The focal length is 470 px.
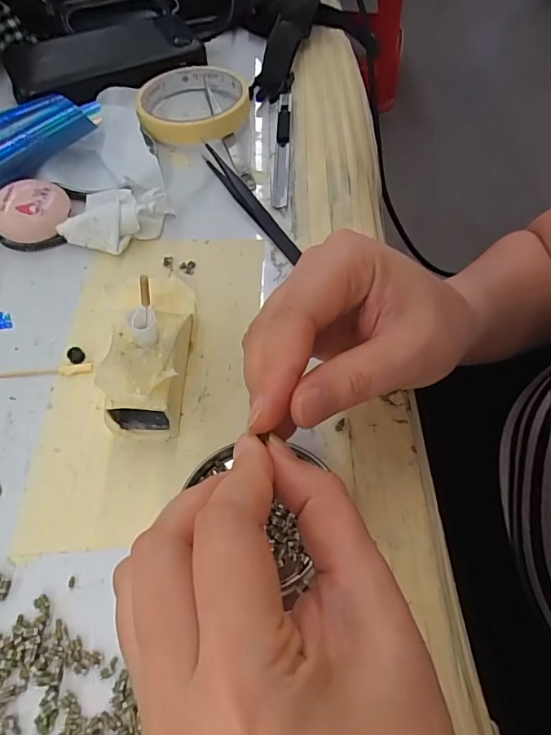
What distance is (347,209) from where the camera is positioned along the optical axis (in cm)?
33.6

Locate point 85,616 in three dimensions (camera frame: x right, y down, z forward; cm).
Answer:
(-8.2, 10.8, 20.5)

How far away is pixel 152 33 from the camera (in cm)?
41.8

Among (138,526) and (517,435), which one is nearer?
(138,526)

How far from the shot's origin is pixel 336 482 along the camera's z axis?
15.1 centimetres

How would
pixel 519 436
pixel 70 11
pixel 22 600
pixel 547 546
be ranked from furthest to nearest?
1. pixel 70 11
2. pixel 519 436
3. pixel 547 546
4. pixel 22 600

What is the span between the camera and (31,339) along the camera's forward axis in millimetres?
275

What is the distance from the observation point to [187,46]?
1.293 feet

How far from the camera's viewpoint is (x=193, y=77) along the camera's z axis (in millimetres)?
400

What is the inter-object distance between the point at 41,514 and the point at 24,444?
0.04 meters

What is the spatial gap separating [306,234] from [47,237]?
170 mm

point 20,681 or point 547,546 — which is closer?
point 20,681

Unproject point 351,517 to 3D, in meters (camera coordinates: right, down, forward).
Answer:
(0.023, 0.046, 0.146)

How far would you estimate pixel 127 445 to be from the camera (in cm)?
24.4

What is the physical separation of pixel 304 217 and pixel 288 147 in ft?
0.23

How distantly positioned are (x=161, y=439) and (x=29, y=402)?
0.08 meters

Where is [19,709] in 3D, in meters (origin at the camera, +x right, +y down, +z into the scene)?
(-0.101, 0.135, 0.187)

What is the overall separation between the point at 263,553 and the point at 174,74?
0.41m

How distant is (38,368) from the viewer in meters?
0.27

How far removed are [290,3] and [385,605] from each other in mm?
517

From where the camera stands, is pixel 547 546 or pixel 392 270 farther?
pixel 547 546

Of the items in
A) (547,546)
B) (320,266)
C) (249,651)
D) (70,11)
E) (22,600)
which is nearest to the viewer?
(249,651)

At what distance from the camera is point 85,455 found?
9.48 inches
